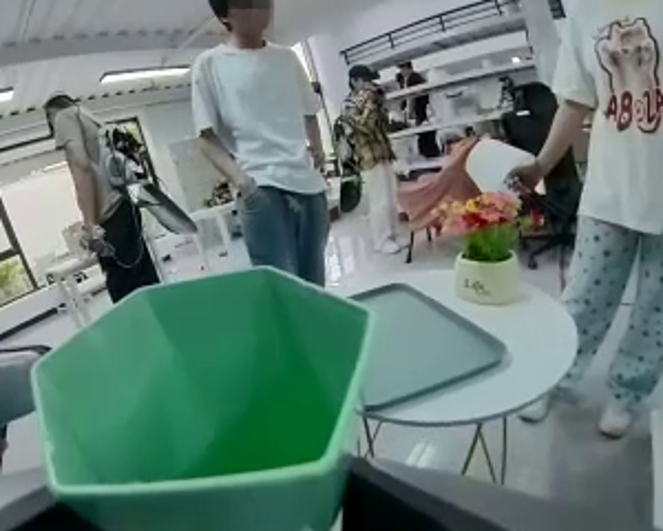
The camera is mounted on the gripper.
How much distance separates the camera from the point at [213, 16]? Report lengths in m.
3.037 meters.
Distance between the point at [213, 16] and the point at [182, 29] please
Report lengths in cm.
43.3 centimeters.
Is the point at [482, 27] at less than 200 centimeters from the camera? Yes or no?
No.
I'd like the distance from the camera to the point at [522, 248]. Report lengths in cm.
253.6 centimeters.
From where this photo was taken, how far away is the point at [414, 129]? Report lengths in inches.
141.8 inches.
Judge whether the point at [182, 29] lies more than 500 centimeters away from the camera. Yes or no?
No.
